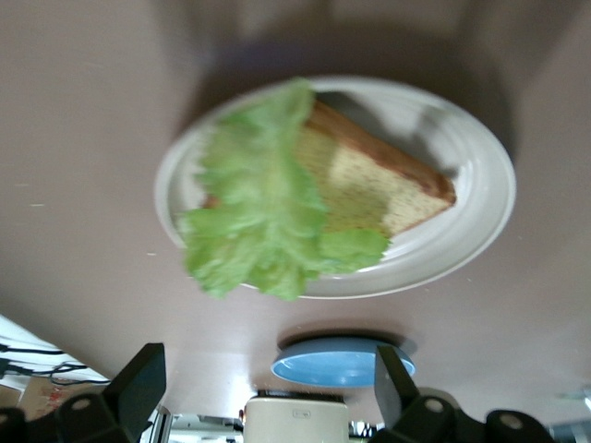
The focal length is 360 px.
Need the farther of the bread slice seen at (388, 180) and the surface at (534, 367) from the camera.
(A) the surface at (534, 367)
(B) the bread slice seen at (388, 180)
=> (A) the surface at (534, 367)
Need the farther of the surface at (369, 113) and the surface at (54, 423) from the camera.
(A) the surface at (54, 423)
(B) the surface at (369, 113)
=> (B) the surface at (369, 113)
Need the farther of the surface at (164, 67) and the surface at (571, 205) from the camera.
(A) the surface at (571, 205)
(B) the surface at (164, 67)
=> (A) the surface at (571, 205)
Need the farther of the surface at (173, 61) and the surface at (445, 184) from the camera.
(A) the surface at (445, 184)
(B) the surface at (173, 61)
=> (A) the surface at (445, 184)
